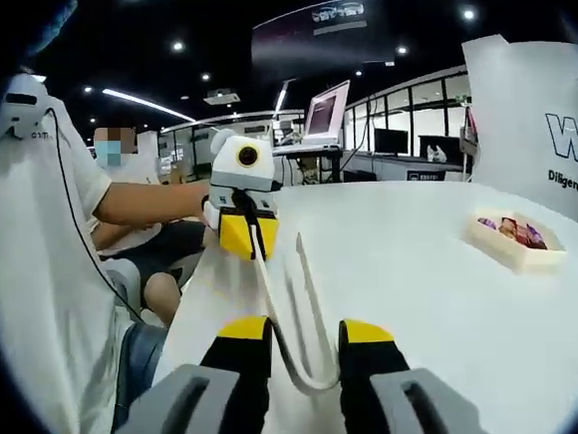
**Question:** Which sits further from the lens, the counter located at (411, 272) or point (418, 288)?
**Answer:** counter located at (411, 272)

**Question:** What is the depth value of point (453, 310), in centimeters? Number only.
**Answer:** 12.6

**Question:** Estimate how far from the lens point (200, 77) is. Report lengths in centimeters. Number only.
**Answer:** 329.7

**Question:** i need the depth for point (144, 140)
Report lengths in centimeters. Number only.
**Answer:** 498.0

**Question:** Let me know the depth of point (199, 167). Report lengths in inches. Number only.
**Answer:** 213.7

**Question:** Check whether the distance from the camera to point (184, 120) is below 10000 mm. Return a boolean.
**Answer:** True

